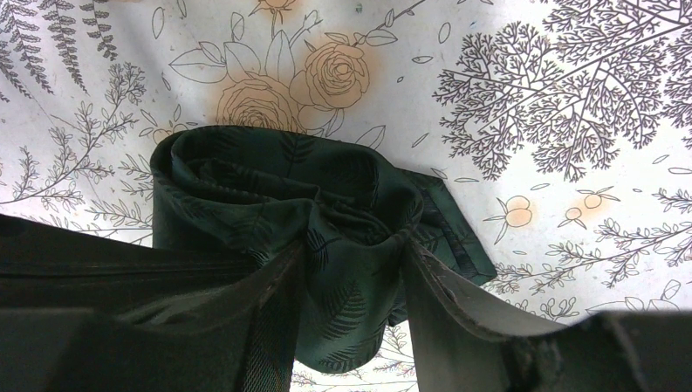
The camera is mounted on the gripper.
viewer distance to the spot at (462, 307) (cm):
8.1
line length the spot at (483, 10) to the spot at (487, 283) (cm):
11.8
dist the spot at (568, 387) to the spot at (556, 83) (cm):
13.4
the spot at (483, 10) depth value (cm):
13.8
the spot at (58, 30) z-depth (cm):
16.8
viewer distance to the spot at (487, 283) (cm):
17.8
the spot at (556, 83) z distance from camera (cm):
14.2
